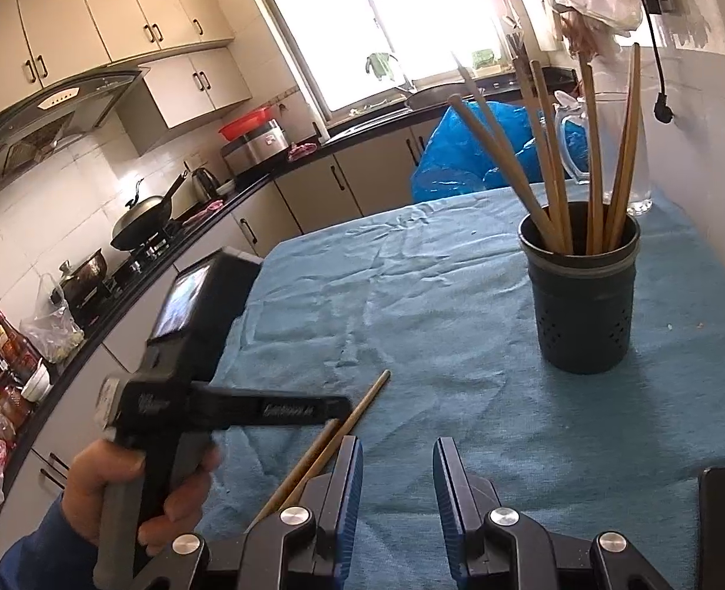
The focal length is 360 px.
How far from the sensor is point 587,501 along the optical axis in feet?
0.480

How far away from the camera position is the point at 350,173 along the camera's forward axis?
1.583 meters

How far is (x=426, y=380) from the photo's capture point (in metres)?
0.279

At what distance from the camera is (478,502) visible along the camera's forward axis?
0.078 m

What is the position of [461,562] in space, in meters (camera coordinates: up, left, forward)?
(-0.059, -0.021, 0.062)

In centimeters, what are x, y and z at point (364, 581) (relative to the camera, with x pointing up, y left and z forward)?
(-16.3, 0.3, 16.1)

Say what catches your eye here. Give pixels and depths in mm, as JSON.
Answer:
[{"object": "dark charcoal holder", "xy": [584, 311], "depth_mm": 188}]

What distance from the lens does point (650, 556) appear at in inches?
3.95

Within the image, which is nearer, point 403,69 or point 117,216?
point 117,216

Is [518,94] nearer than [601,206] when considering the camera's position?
No

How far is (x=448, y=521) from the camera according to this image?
77 mm

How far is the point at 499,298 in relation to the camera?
0.322 metres

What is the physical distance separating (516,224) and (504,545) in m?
0.427

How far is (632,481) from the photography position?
0.140m

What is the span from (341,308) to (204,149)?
2041mm

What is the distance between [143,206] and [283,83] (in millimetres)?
1173

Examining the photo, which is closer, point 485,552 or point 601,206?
point 485,552

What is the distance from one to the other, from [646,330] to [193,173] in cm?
210.8
